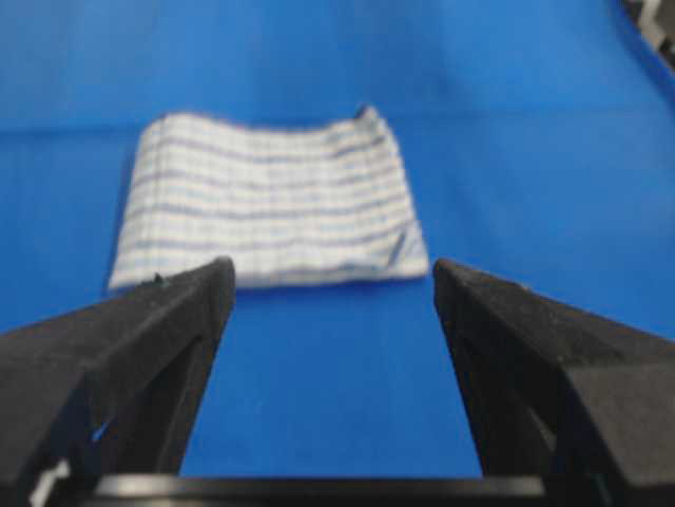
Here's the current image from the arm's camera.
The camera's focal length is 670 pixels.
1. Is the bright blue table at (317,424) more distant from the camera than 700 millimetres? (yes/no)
No.
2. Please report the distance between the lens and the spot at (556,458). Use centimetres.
9.4 centimetres.
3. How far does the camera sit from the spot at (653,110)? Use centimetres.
49.3 centimetres.
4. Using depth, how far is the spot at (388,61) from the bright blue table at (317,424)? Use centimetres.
31.3 centimetres.
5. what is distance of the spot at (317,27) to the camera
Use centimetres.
55.9 centimetres.
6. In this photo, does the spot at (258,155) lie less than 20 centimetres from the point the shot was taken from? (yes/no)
No.
